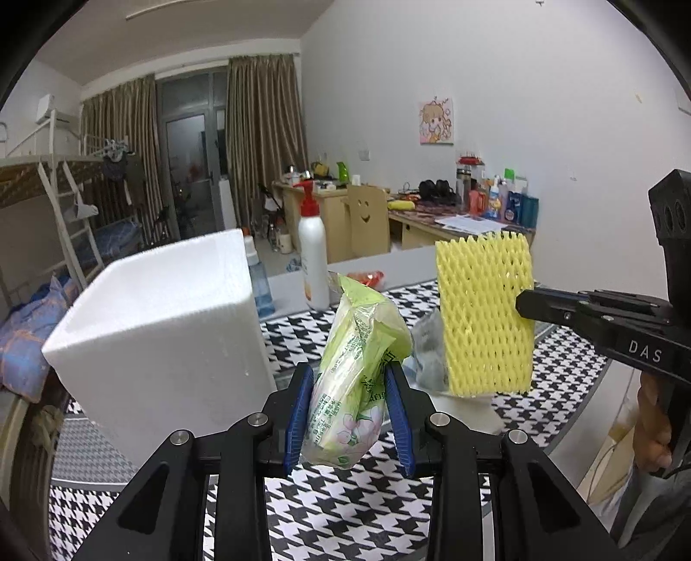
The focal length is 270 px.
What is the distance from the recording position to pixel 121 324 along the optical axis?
0.112 meters

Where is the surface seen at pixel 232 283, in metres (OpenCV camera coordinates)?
(-0.071, -0.010, 0.152)

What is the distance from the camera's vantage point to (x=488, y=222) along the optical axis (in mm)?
976

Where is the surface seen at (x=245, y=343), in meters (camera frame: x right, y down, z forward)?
(-0.060, 0.026, 0.147)

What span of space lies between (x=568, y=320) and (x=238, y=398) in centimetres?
21.9

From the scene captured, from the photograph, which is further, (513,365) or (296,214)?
(296,214)

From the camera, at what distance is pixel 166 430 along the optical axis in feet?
0.493

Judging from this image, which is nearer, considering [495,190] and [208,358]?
[208,358]

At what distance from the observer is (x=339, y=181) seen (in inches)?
97.24

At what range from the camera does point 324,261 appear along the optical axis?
1.278 ft

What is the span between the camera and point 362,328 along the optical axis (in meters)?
0.105

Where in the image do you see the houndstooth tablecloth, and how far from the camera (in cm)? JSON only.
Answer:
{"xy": [346, 518], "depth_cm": 15.6}

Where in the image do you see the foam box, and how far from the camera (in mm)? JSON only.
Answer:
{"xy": [164, 337], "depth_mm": 123}

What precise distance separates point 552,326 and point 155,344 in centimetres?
51.9

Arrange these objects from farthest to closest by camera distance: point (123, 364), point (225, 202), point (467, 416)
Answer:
point (225, 202) > point (467, 416) > point (123, 364)

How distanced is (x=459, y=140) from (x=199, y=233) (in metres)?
3.509

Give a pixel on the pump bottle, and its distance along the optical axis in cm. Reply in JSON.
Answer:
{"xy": [313, 259], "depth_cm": 38.1}

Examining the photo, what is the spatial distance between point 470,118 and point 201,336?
157.6 cm

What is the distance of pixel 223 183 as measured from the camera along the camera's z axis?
3.121 m

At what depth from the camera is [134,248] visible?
2430 mm
